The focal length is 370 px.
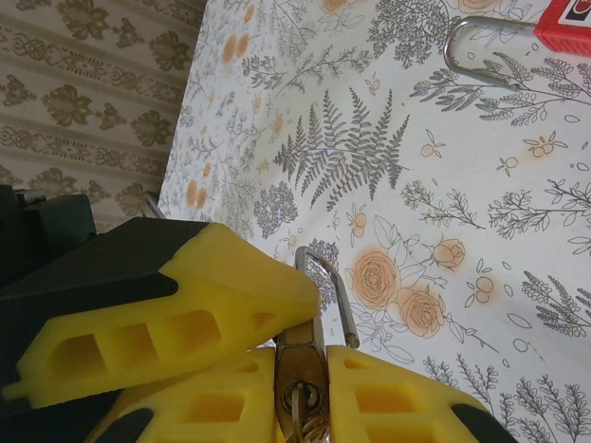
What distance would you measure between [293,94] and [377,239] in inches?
7.09

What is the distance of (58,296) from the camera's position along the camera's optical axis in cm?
7.1

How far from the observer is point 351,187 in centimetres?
27.8

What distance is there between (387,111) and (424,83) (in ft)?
0.102

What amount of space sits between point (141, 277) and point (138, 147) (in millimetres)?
684

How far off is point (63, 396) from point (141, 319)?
2.3 centimetres

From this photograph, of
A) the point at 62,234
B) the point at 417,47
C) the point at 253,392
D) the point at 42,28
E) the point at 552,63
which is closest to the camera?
the point at 253,392

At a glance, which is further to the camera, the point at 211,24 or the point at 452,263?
the point at 211,24

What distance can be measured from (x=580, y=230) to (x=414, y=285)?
9.0 centimetres

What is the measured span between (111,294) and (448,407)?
0.217 feet

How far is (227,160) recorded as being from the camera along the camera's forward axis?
457 mm

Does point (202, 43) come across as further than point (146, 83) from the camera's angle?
No

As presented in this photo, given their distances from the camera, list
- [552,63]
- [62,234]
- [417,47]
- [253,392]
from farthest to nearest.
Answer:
[417,47]
[552,63]
[62,234]
[253,392]

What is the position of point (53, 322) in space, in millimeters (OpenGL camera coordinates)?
(-48, -20, -72)

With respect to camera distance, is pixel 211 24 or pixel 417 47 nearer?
pixel 417 47

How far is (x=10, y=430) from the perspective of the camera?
0.092m

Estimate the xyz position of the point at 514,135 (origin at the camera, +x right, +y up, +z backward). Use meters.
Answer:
(0.113, 0.044, -0.189)

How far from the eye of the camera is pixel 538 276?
0.172 m

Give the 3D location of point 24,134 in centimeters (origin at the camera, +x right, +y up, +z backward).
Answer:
(-43.7, 14.0, -59.1)

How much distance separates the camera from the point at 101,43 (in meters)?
0.604

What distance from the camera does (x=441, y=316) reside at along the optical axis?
208mm

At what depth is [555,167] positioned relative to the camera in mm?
172

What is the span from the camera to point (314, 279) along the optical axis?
0.985 ft
